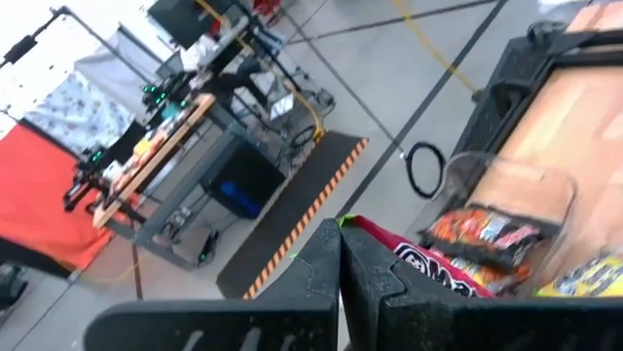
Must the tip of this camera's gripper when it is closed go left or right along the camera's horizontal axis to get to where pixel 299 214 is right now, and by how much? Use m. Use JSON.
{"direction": "left", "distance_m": 0.117}

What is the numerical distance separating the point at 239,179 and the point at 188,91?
103.9 cm

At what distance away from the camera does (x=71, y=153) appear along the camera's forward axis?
153.01 inches

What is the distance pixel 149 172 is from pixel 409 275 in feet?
8.42

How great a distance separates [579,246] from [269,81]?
3607mm

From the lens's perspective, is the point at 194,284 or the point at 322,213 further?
the point at 194,284

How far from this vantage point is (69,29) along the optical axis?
3.63 metres

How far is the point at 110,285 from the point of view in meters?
3.50

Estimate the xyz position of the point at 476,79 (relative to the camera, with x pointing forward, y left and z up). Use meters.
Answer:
(2.036, -1.056, 0.648)

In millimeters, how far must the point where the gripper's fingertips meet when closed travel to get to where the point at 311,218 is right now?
2127

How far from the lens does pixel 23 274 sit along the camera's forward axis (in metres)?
5.02

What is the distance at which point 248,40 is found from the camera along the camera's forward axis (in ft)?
9.21

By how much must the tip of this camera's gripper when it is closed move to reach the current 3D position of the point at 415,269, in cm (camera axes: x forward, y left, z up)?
(-4.2, -1.1, 0.0)

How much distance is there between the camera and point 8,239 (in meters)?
3.85

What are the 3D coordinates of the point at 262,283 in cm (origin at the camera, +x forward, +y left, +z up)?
(208.8, 34.3, -68.9)

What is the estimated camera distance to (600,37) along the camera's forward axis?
1.806ft

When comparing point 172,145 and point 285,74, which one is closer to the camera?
point 172,145

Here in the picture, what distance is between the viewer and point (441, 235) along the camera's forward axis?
42.9 centimetres

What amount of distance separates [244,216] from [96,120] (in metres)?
2.82

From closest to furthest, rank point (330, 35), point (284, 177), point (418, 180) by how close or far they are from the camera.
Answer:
1. point (418, 180)
2. point (284, 177)
3. point (330, 35)

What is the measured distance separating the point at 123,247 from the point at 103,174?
1920 millimetres

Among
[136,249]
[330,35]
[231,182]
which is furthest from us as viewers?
[330,35]

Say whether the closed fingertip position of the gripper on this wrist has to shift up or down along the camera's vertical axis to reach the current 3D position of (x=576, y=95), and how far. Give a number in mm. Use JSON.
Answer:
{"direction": "up", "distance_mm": 162}

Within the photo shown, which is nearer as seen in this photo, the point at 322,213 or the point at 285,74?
the point at 322,213

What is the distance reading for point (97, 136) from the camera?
400.9 cm

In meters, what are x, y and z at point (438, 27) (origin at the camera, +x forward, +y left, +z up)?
(2.718, -1.081, 1.313)

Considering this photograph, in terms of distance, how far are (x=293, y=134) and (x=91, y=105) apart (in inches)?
109.14
